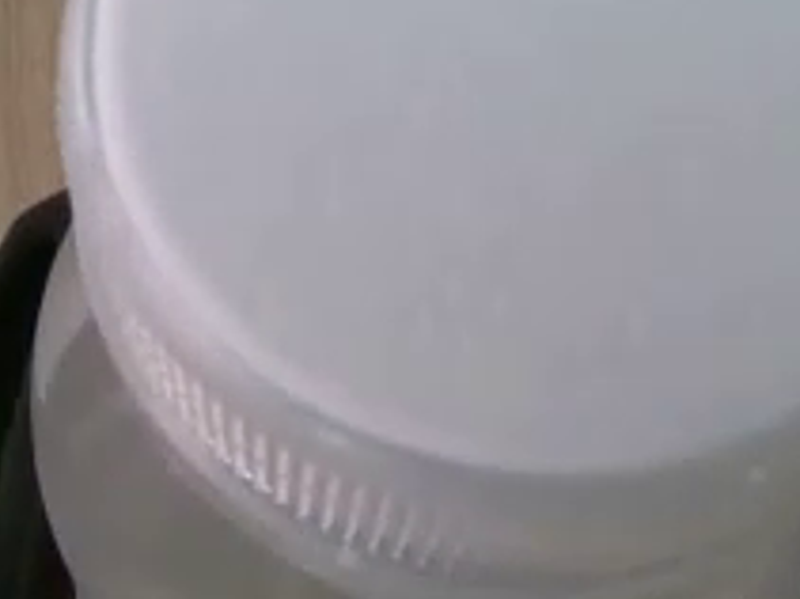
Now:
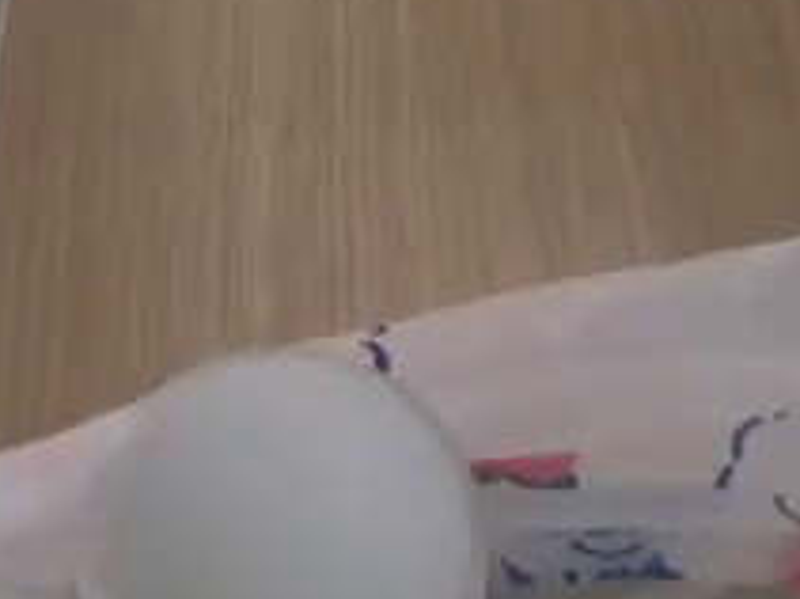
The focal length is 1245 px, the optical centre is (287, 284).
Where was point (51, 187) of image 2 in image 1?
out of view
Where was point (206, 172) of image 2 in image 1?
out of view
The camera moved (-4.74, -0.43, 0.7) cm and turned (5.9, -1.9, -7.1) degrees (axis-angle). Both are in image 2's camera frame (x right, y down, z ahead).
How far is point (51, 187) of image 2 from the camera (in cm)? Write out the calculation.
In image 1: out of view, so can't triangulate
Depth by eye: about 36.9 cm
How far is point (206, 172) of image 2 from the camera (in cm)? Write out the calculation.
In image 1: out of view, so can't triangulate
Depth by eye: about 37.0 cm
